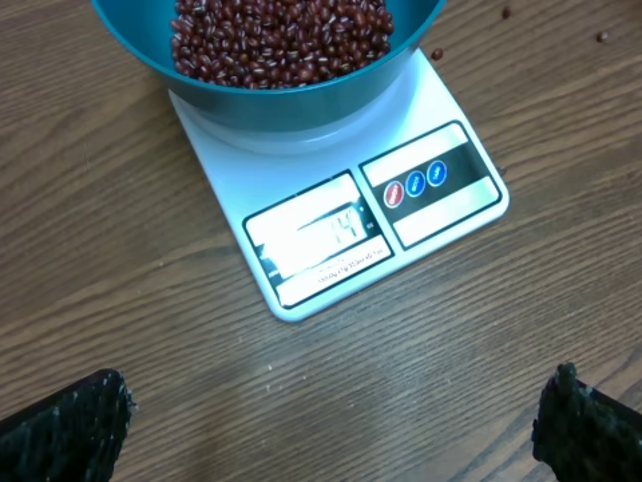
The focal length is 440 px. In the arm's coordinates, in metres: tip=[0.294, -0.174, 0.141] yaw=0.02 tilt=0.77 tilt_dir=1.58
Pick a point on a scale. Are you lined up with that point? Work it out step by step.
Scale: at (349, 194)
Spot straight below the gripper: (334, 389)
Error right in the image ≈ 0.007 m
Error up in the image ≈ 0.104 m
Image right, in the arm's axes = (cos(yaw), sin(yaw)) = (cos(0.02), sin(0.02)) = (1.000, 0.020)
Image up, in the arm's axes = (-sin(yaw), cos(yaw)) = (-0.020, 1.000)
Move = error right · image right + error up · image up = 0.007 · (1.000, 0.020) + 0.104 · (-0.020, 1.000) = (0.005, 0.104) m
Goal = tip + move = (0.294, -0.174) + (0.005, 0.104) = (0.299, -0.070) m
Distance to move = √(0.005² + 0.104²) = 0.104 m
Lined up (within 0.02 m)? 0.104 ≥ 0.02, so no
